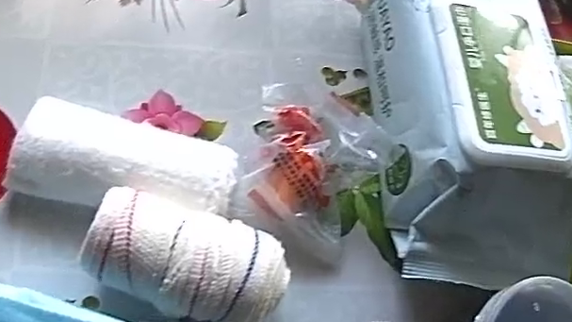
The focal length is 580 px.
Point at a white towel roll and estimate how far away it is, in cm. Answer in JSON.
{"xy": [74, 153], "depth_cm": 24.7}
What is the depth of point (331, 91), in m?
0.31
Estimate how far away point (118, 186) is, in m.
0.25
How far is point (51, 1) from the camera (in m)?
0.30
